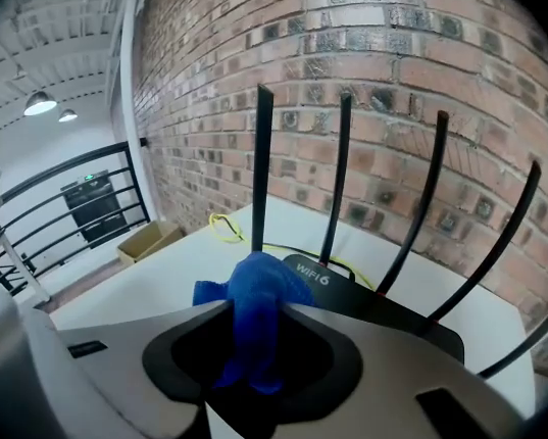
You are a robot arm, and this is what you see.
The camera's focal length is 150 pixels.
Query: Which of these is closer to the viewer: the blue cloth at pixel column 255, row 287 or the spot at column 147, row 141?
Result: The blue cloth at pixel column 255, row 287 sits closer.
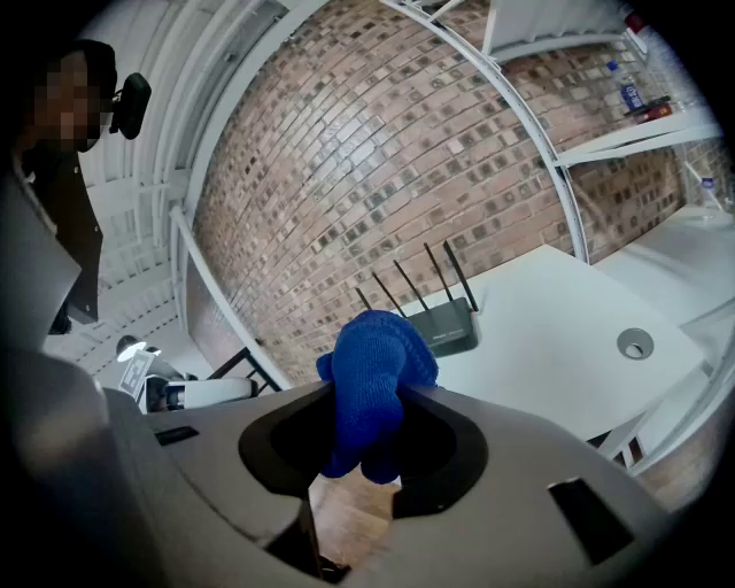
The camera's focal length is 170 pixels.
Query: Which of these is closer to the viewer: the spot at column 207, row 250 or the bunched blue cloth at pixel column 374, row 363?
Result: The bunched blue cloth at pixel column 374, row 363 sits closer.
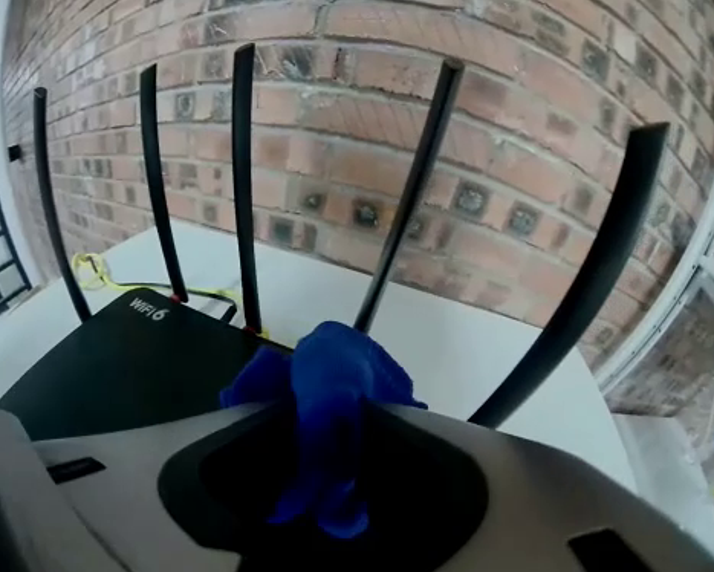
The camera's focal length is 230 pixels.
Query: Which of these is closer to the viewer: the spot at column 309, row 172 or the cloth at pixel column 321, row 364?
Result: The cloth at pixel column 321, row 364 sits closer.
